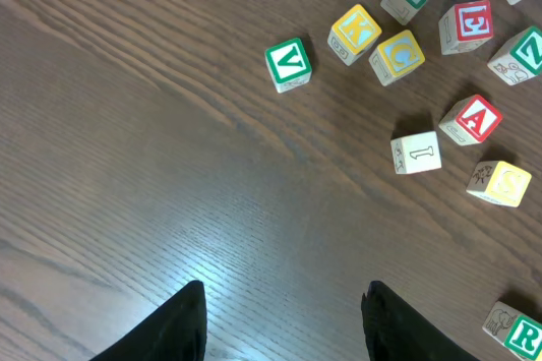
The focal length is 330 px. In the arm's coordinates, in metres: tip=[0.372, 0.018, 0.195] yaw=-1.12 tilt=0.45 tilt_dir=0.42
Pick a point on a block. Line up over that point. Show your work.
Block: pixel (355, 32)
Spot straight below the gripper: (277, 219)
Offset right in the picture ≈ 0.060 m
Offset up in the picture ≈ 0.154 m
Picture right, in the arm's axes = (cos(yaw), sin(yaw)) = (cos(-1.12), sin(-1.12)) = (0.436, -0.900)
Picture up, in the arm's axes = (-sin(yaw), cos(yaw)) = (0.900, 0.436)
Move = offset right × picture right + offset up × picture up = 0.060 × (0.436, -0.900) + 0.154 × (0.900, 0.436) = (0.165, 0.013) m
Target = tip + move = (0.372, 0.018) + (0.165, 0.013) = (0.537, 0.031) m
Distance to move = √(0.165² + 0.013²) = 0.166 m
Lined up before moving (within 0.02 m)? 0.166 ≥ 0.02, so no
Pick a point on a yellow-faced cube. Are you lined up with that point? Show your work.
Yellow-faced cube: pixel (499, 181)
Spot straight below the gripper: (277, 219)
Offset right in the picture ≈ 0.179 m
Offset up in the picture ≈ 0.037 m
Picture right, in the arm's axes = (cos(yaw), sin(yaw)) = (cos(-1.12), sin(-1.12)) = (0.436, -0.900)
Picture up, in the arm's axes = (-sin(yaw), cos(yaw)) = (0.900, 0.436)
Move = offset right × picture right + offset up × picture up = 0.179 × (0.436, -0.900) + 0.037 × (0.900, 0.436) = (0.111, -0.145) m
Target = tip + move = (0.372, 0.018) + (0.111, -0.145) = (0.483, -0.127) m
Distance to move = √(0.111² + (-0.145)²) = 0.183 m
Lined up (within 0.02 m)? 0.183 ≥ 0.02, so no
